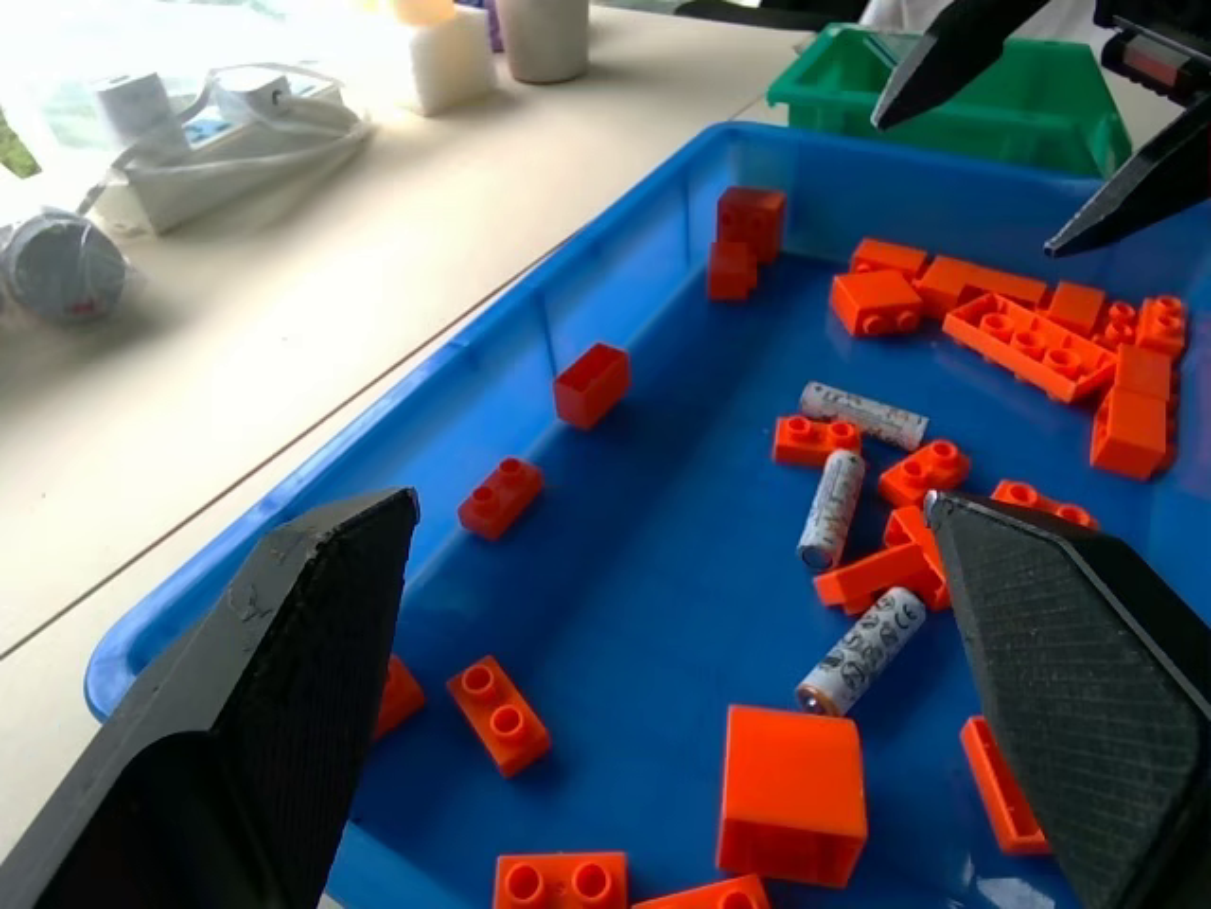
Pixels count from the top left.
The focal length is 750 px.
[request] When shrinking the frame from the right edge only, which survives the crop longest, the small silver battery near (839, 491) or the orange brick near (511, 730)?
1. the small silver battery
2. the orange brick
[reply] 2.
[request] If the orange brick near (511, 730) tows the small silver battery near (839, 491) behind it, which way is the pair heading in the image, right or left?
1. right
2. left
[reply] 2.
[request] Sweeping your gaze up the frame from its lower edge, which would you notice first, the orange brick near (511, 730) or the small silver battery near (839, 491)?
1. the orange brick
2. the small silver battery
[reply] 1.
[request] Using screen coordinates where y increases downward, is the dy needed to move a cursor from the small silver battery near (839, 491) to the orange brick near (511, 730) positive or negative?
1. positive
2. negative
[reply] 1.
